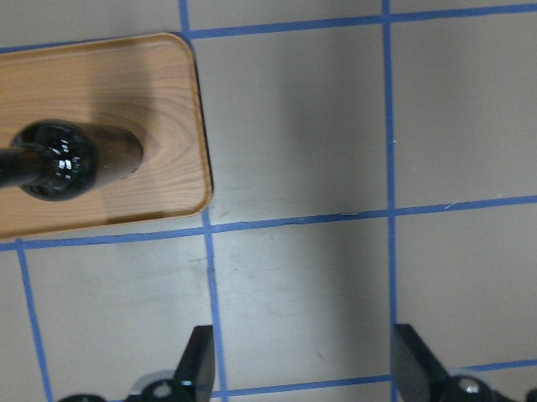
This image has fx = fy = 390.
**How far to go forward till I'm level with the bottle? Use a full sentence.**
Ignoring sideways offset, the bottle is ahead of the fingertips along the tool axis by 0.159 m.

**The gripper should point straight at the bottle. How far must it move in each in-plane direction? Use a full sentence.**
The alignment correction needed for the bottle in the tool frame is 0.184 m to the left and 0.076 m up.

